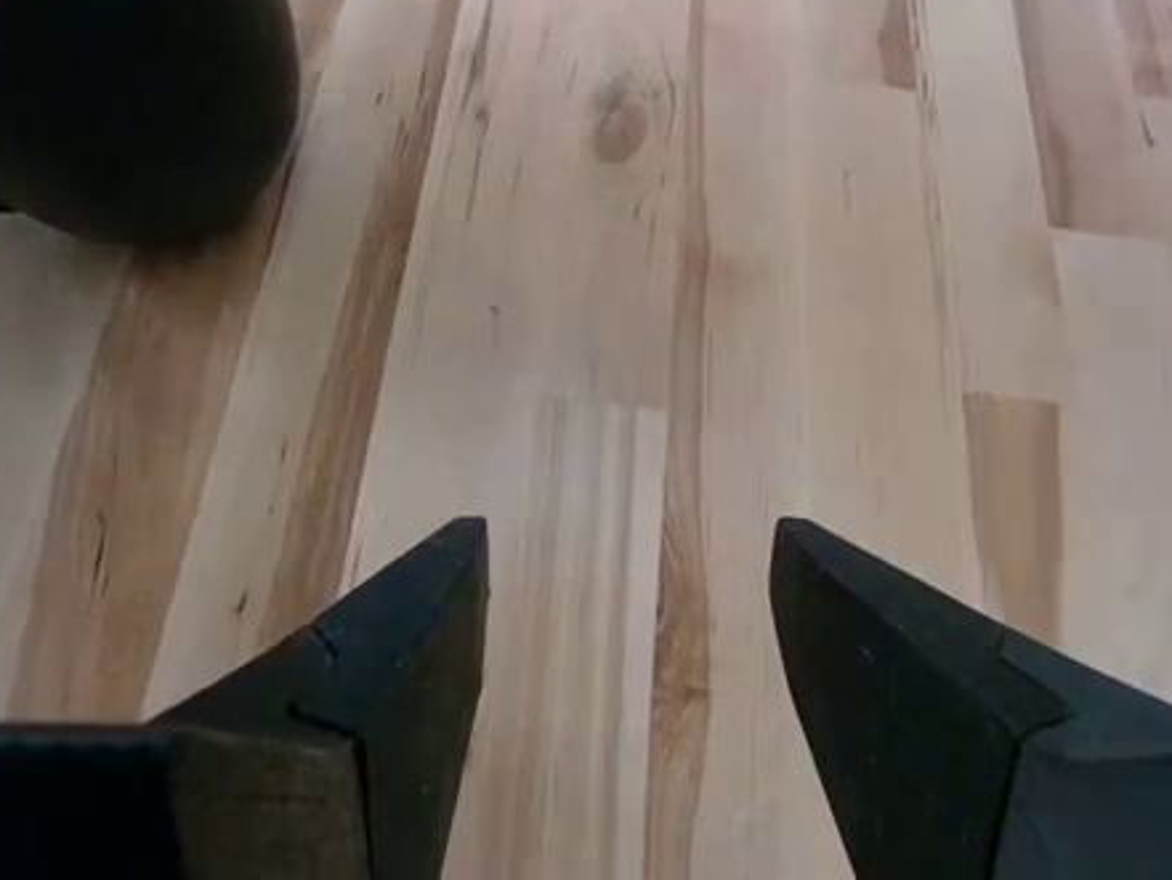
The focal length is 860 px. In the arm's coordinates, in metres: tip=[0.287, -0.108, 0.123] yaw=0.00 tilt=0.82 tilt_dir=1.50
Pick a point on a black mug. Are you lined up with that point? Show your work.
Black mug: pixel (83, 41)
Spot straight below the gripper: (571, 708)
Error right in the picture ≈ -0.119 m
Error up in the picture ≈ 0.134 m
Picture right, in the arm's axes = (cos(yaw), sin(yaw)) = (cos(0.00), sin(0.00)) = (1.000, 0.000)
Picture up, in the arm's axes = (-sin(yaw), cos(yaw)) = (0.000, 1.000)
Move = error right × picture right + error up × picture up = -0.119 × (1.000, 0.000) + 0.134 × (0.000, 1.000) = (-0.119, 0.134) m
Target = tip + move = (0.287, -0.108) + (-0.119, 0.134) = (0.168, 0.026) m
Length of the move = √((-0.119)² + 0.134²) = 0.179 m
Lined up (within 0.02 m)? 0.179 ≥ 0.02, so no
